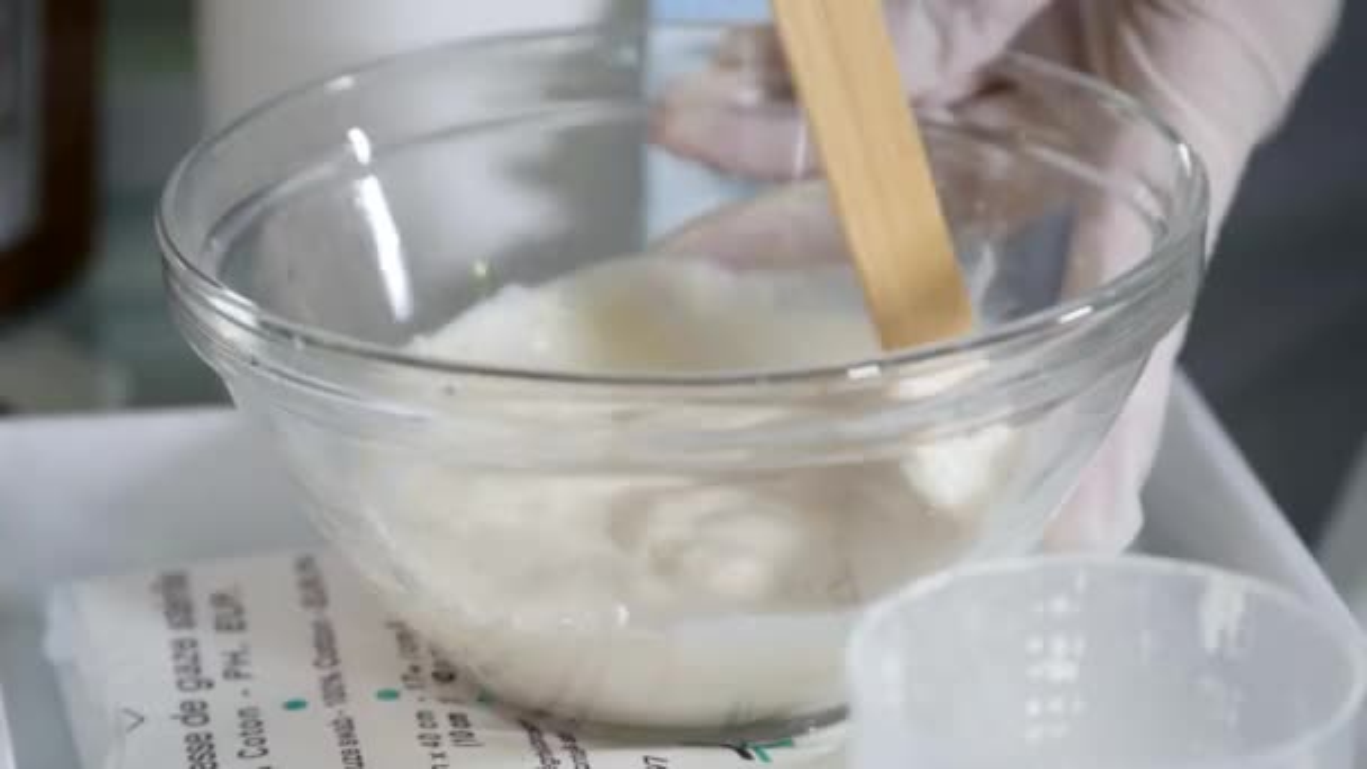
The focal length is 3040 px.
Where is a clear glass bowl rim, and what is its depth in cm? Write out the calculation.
Position in the image: (830, 374)
Edge pixels: (156, 230), (1199, 248)
Size in pixels = √((1199 - 156)² + (248 - 230)²) = 1043 px
Actual size ≈ 17.0 cm
Depth = focal length · actual size / size in pixels = 3040 · 17.0 / 1043 = 49.5 cm
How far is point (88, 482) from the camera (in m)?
0.616
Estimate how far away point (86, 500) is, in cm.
61.4
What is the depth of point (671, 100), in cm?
62.0
